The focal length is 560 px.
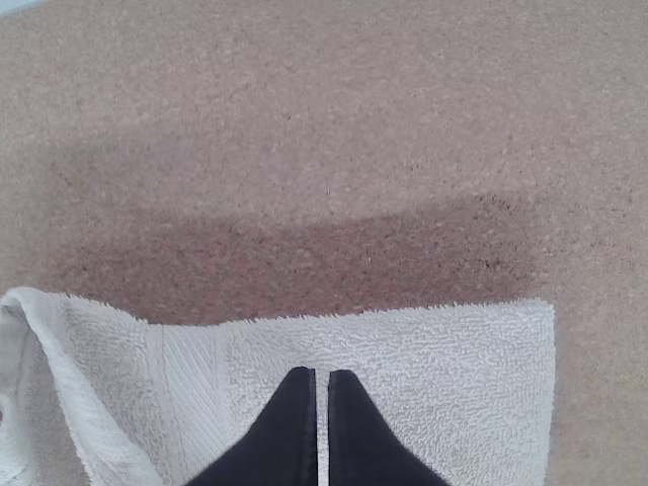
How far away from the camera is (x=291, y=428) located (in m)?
0.068

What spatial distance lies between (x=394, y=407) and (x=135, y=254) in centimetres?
11.1

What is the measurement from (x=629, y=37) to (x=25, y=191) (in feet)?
0.916

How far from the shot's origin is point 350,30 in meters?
0.202

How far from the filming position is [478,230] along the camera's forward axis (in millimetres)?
209

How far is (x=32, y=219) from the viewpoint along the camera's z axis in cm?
19.6

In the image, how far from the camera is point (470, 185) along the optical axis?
0.680 feet

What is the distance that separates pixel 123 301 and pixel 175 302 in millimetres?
22

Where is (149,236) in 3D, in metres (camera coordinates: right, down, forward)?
(-0.068, -0.007, 0.200)

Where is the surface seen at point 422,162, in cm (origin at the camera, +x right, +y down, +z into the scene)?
(3.4, -3.5, 20.5)

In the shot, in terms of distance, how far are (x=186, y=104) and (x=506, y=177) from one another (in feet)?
0.415

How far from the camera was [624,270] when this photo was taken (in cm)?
21.5

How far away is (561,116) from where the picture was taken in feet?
0.683

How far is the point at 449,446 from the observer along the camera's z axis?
19.3 centimetres

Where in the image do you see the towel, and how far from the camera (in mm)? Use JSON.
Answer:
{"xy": [425, 376], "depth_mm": 191}
